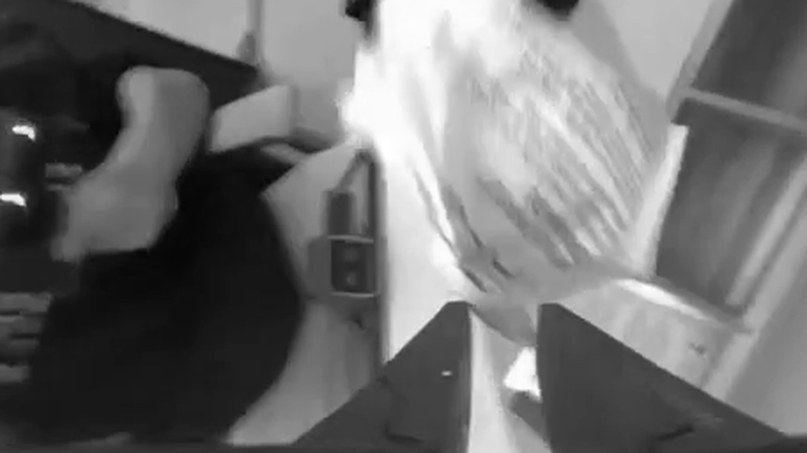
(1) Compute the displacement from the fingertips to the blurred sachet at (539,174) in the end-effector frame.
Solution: Right: 6 mm, then up: 27 mm, then forward: 11 mm
